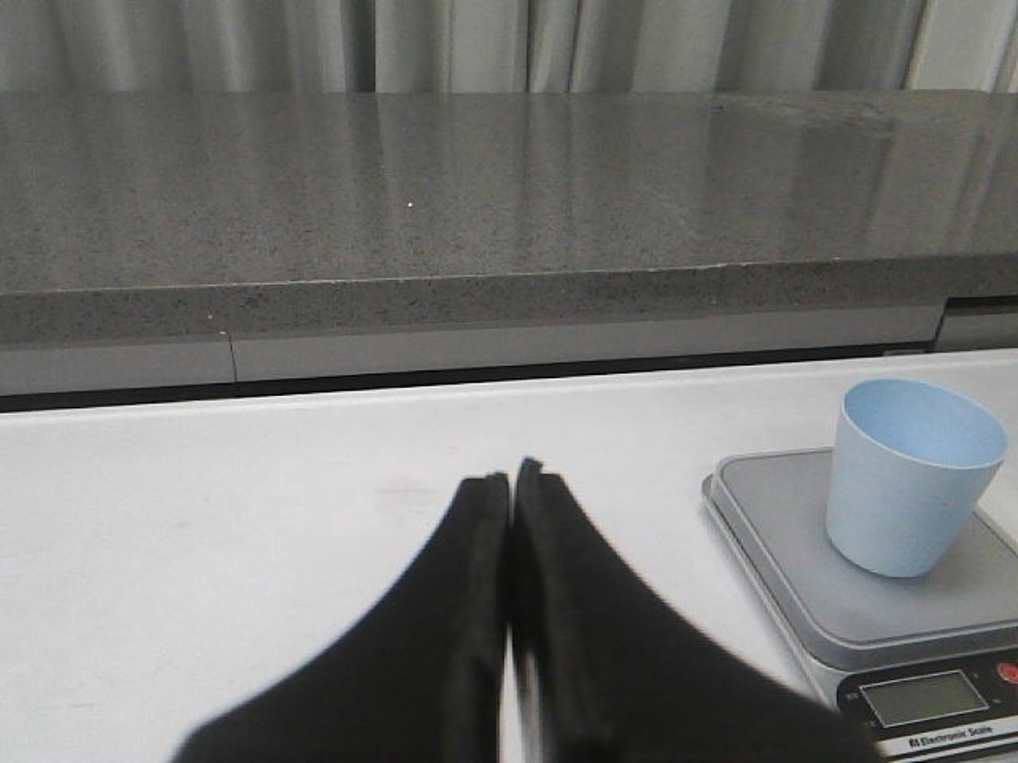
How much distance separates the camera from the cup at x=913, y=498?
about 0.370 metres
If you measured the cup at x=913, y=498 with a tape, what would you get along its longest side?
about 0.100 metres
